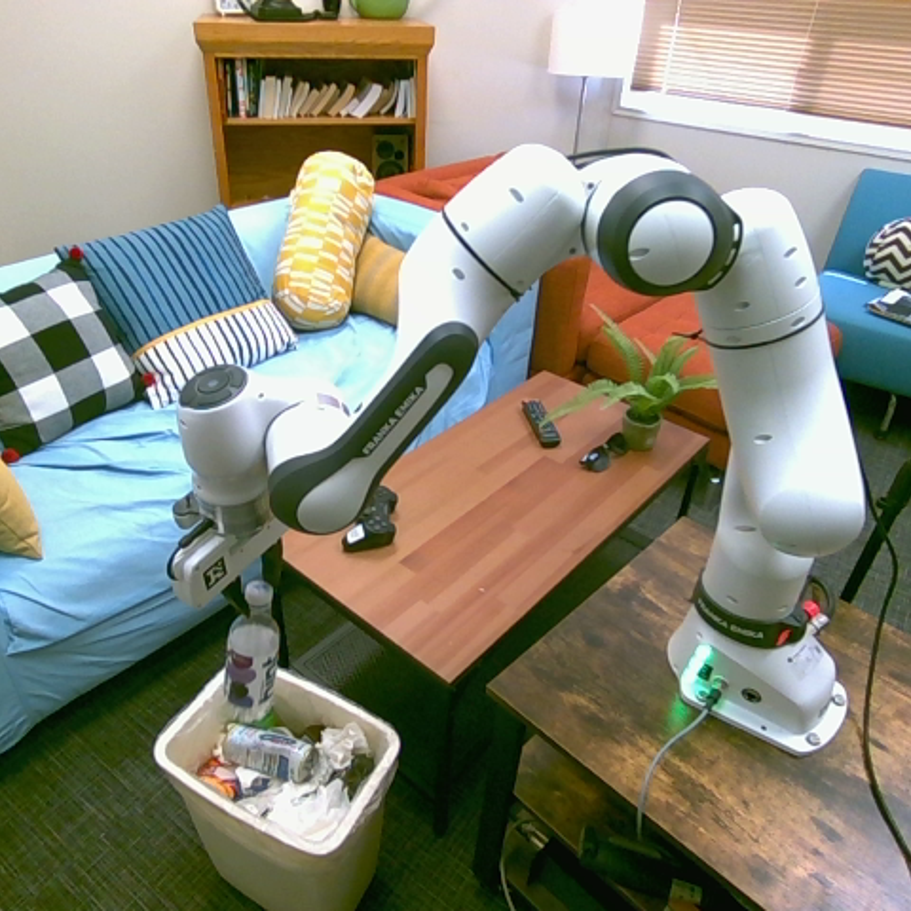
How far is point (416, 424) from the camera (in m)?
0.71
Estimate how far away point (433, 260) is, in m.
0.68
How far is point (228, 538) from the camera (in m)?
0.84
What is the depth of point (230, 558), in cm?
85.8
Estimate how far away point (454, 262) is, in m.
0.67
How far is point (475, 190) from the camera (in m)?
0.67
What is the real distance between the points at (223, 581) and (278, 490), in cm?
20.6
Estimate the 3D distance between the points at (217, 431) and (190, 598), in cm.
21.1
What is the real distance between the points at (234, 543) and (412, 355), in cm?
33.0
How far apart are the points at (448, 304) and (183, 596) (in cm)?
44.0
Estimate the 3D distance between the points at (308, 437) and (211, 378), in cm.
11.7
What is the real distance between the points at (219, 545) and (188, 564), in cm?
3.9
